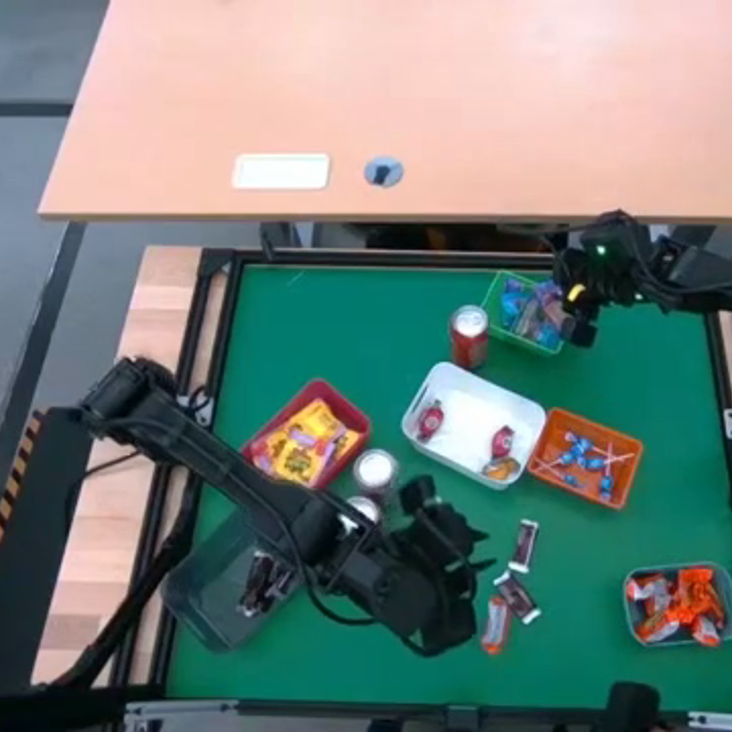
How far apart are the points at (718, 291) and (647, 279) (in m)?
0.083
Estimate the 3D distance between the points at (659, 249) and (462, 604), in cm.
48.6
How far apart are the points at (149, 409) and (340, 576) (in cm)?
24.3
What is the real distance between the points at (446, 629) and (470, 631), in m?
0.025
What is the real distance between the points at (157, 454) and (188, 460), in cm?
32.4
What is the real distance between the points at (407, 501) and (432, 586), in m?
0.099
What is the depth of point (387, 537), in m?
0.681
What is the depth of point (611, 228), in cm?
80.4
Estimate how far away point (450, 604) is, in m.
0.673
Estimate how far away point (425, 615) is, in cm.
70.0
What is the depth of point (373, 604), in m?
0.571
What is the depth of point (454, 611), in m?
0.670
